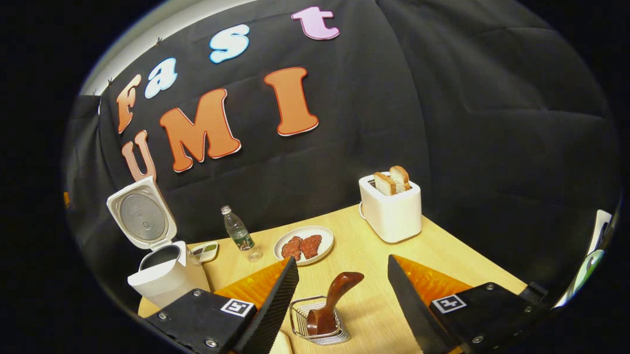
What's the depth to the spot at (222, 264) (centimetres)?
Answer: Approximately 56.6 centimeters.
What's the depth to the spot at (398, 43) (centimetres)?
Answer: Approximately 61.3 centimeters.
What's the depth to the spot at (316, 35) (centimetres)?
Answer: Approximately 59.3 centimeters.
